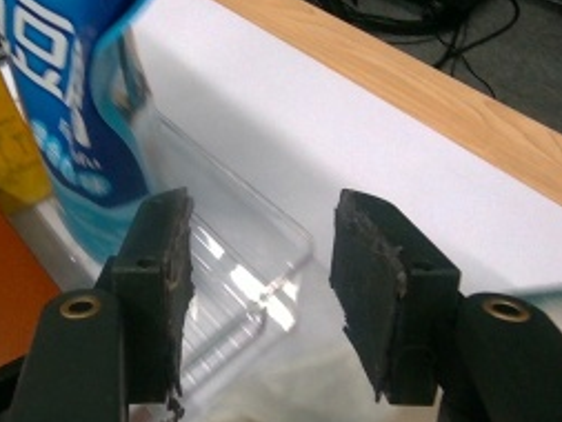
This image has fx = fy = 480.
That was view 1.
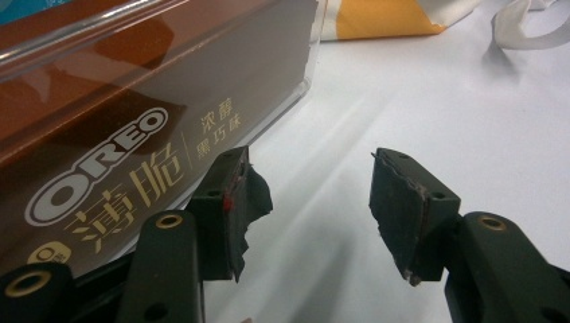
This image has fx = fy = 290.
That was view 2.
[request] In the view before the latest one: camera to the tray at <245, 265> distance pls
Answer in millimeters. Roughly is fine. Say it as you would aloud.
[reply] Three hundred six millimetres
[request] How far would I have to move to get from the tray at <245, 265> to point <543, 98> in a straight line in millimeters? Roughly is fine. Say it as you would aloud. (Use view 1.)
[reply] One thousand three hundred eighty-one millimetres
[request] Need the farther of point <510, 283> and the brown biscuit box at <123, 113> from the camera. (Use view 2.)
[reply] The brown biscuit box at <123, 113>
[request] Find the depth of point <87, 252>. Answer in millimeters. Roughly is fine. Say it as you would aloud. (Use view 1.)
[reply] Two hundred ninety-two millimetres
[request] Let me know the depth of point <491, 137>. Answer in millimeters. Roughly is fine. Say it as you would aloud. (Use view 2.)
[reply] One hundred sixty-three millimetres
